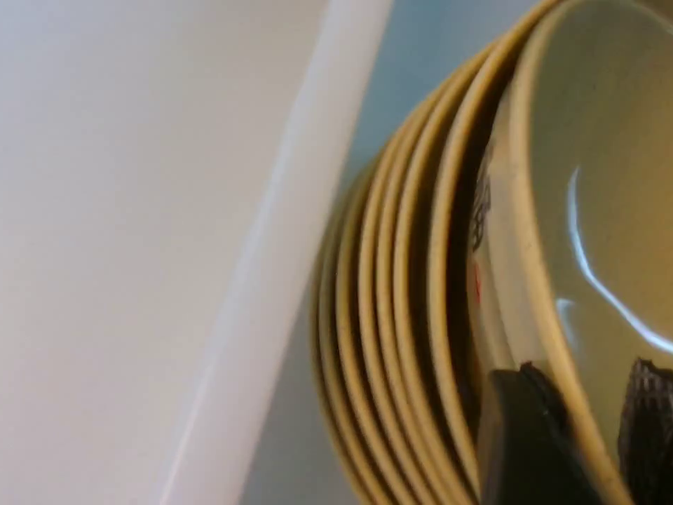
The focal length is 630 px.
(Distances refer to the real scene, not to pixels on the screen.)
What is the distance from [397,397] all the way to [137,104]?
252 millimetres

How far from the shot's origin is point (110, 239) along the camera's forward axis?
326mm

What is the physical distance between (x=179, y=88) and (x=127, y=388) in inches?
6.74

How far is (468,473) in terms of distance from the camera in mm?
153

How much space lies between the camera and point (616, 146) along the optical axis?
0.250 metres

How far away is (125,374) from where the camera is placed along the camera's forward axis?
0.308 m

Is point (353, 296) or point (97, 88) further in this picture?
point (97, 88)

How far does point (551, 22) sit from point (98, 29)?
27.6 cm

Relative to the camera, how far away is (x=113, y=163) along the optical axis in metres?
0.339

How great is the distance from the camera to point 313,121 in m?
0.203

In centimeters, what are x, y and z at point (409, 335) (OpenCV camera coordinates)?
(2.0, 2.2, 17.0)

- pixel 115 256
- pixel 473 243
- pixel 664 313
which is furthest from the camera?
pixel 115 256

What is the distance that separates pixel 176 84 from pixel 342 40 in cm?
17.9

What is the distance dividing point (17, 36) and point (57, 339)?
0.168 m

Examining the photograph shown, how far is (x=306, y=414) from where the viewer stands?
31.1 centimetres

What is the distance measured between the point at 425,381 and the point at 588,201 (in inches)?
4.94

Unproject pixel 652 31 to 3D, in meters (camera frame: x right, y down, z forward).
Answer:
(0.118, -0.082, 0.237)

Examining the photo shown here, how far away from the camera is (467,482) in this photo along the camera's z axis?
0.159 meters

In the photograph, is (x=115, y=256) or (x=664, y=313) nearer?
(x=664, y=313)

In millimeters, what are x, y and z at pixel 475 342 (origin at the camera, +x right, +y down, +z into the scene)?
(35, 23, 159)

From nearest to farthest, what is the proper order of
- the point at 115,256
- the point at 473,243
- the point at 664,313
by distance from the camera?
the point at 473,243 < the point at 664,313 < the point at 115,256

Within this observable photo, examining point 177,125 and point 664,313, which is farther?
point 177,125

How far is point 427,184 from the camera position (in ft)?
0.599
